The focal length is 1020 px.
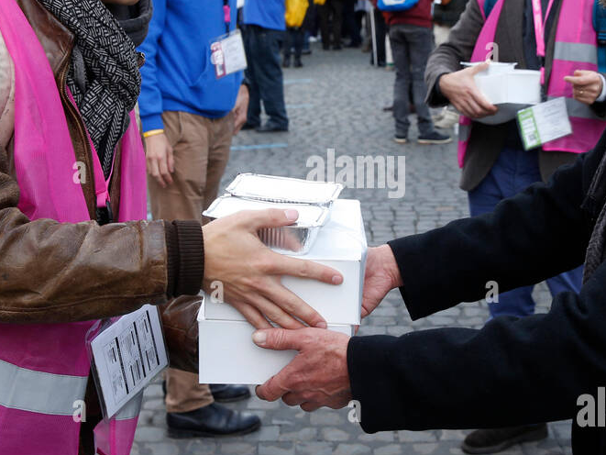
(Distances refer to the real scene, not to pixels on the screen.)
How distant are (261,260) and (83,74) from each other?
505mm

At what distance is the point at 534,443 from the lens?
4.35 meters

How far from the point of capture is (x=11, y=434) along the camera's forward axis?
5.97 feet

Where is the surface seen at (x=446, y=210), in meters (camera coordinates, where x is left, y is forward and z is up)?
(-1.13, 8.00, 0.13)

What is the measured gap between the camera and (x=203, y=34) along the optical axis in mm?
4508

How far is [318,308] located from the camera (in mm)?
1850

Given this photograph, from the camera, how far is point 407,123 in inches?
428

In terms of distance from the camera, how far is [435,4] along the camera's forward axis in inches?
477

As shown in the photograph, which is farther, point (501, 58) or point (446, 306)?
point (501, 58)

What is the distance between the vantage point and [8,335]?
1.81 meters

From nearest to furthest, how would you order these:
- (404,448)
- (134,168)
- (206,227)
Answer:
(206,227) < (134,168) < (404,448)

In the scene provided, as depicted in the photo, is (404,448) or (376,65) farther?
(376,65)

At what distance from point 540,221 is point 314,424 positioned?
243cm

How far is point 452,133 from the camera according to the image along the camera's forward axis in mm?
11409

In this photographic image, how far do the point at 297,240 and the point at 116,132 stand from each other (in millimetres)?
464

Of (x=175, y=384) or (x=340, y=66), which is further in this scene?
(x=340, y=66)

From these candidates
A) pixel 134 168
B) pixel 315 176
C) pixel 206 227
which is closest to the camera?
pixel 206 227

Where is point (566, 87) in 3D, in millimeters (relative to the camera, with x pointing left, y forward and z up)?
(-1068, 4077, 568)

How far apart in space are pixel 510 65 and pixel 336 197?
7.15 ft

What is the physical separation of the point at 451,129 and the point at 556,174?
9379 mm

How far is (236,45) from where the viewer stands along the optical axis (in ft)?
15.2

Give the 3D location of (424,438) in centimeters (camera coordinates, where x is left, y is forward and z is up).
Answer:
(-52, 438, -91)

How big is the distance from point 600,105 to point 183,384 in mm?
2123
